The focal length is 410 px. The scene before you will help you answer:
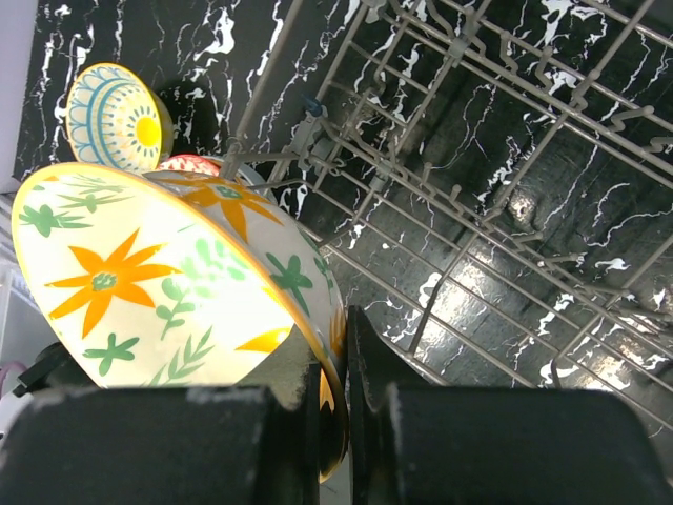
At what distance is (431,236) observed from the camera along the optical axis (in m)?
0.38

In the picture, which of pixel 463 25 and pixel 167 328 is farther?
pixel 463 25

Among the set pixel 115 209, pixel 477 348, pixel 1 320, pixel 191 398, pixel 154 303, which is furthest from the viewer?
pixel 1 320

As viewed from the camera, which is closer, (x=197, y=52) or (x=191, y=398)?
(x=191, y=398)

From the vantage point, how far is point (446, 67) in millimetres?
316

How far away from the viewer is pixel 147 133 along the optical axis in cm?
44.0

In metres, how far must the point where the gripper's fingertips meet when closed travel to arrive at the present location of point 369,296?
0.27

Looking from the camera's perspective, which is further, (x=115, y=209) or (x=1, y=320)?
(x=1, y=320)

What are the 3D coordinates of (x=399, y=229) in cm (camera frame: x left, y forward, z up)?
(-5.4, 38.4, 2.5)

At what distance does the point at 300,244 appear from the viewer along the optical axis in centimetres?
11.8

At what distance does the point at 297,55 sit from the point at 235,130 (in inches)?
3.82

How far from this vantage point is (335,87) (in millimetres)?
370

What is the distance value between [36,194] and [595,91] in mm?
353

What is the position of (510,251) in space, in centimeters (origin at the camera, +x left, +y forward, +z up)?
(-14.7, 35.5, 0.4)

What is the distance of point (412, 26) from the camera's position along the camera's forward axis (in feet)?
1.10

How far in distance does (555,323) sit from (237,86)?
14.56 inches

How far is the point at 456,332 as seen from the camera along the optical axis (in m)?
0.39

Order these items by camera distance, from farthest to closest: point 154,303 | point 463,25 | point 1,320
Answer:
point 1,320
point 463,25
point 154,303

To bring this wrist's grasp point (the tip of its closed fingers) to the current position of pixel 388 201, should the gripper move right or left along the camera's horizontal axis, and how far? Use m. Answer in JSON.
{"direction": "right", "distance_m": 0.042}

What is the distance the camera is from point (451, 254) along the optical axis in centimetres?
37.4

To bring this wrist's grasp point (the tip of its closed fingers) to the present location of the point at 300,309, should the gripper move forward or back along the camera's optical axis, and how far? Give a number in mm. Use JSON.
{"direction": "back", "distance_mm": 53}

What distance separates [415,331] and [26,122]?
537 millimetres

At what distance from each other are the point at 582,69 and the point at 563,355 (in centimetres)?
23.3

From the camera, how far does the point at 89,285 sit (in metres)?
0.15

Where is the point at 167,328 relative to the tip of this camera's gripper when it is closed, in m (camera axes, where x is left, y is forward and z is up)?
(0.070, 0.021, -0.010)

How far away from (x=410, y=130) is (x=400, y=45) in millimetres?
70

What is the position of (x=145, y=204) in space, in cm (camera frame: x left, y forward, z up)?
(6.6, 13.9, 1.8)
